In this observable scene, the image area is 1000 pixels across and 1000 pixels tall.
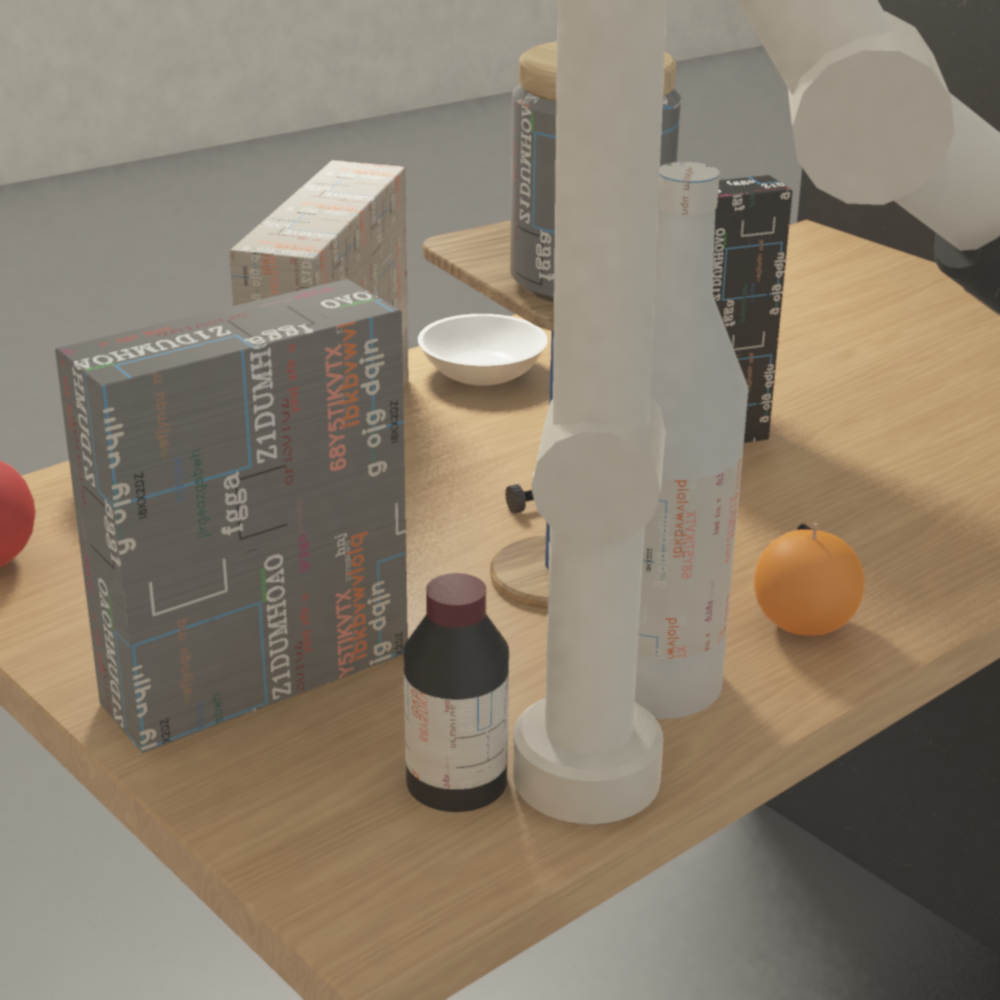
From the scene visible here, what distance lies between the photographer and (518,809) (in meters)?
0.872

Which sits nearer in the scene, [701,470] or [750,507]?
[701,470]

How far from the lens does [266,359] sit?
855 millimetres

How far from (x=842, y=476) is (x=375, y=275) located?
1.184ft

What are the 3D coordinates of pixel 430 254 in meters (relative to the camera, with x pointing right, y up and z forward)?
(-0.040, 0.142, 0.986)

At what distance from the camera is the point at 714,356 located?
856mm

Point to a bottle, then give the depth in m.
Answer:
[692, 459], 0.865 m

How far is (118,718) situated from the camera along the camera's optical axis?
92.7 centimetres

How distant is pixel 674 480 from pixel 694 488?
1.2 cm

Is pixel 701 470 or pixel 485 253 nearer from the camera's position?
pixel 701 470

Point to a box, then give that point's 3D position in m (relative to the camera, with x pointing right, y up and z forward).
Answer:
[239, 505], at (-0.135, -0.003, 0.881)

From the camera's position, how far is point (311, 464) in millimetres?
898

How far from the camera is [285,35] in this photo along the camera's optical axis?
13.944 ft

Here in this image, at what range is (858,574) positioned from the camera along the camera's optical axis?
99.5 centimetres

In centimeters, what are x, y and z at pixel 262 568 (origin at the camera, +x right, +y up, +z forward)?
(-12.7, -3.7, 90.7)

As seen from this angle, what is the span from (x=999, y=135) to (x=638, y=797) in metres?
0.375

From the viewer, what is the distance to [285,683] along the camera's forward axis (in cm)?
94.9

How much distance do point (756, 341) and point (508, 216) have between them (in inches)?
105.01

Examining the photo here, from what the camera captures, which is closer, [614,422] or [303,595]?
[614,422]
